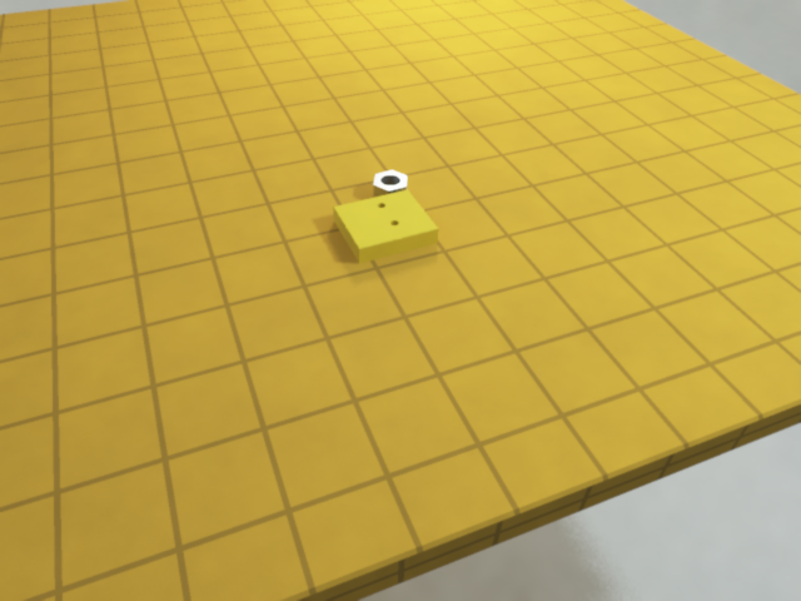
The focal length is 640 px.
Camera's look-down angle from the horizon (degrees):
43
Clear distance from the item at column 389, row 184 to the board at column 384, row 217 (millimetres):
4
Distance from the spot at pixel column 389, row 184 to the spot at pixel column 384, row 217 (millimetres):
60
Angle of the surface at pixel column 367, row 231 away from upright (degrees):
90
